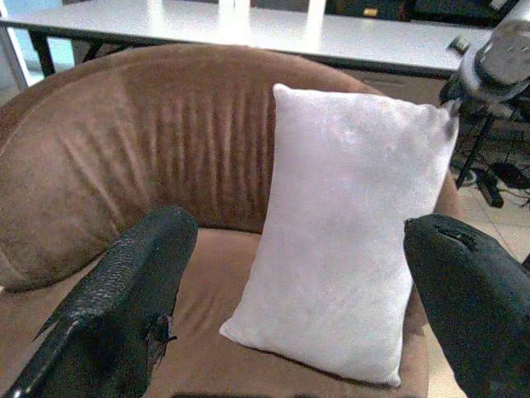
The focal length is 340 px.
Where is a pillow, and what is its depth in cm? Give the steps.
Location: (348, 233)
Edge pixels: (309, 365), (369, 94)
Size in the image = sqrt((369 - 309)^2 + (365 - 94)^2) = 278 px
Actual size: about 42.1 cm
Distance from the camera = focal length * actual size / size in the image = 340 * 42.1 / 278 = 51.5 cm
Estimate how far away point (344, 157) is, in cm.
47.9
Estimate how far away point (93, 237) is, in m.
0.679
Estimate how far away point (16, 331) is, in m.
0.551
